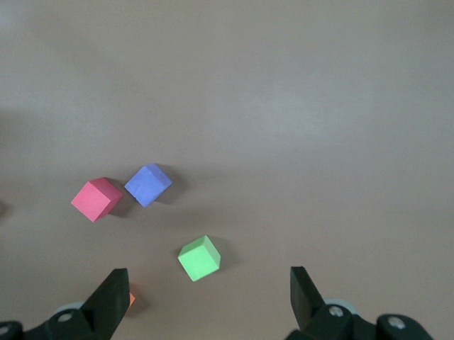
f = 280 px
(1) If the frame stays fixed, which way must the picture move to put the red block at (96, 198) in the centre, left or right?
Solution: Right.
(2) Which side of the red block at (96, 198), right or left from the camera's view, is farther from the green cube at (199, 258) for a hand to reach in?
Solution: Left.
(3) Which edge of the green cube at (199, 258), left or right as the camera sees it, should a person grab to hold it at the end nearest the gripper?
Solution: Right.
